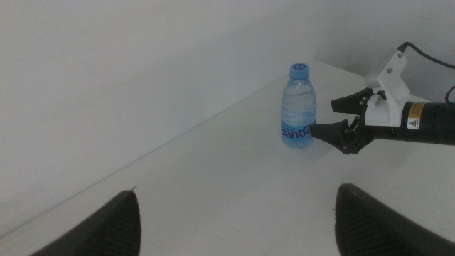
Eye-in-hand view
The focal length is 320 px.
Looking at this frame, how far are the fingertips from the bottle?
Measured at the fingertips, my distance to the bottle is 44.7 cm.

